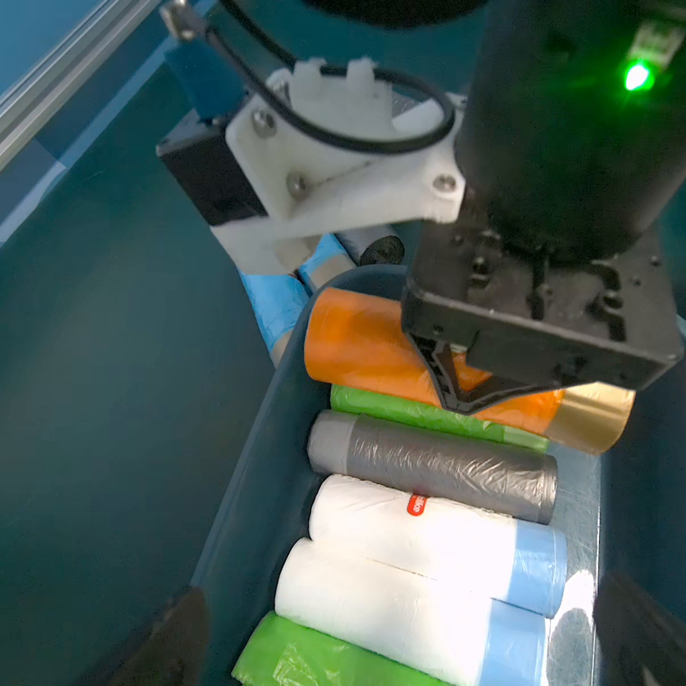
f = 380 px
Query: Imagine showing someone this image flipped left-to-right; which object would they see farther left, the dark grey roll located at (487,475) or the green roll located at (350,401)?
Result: the dark grey roll
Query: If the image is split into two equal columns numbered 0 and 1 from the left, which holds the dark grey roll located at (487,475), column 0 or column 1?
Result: column 1
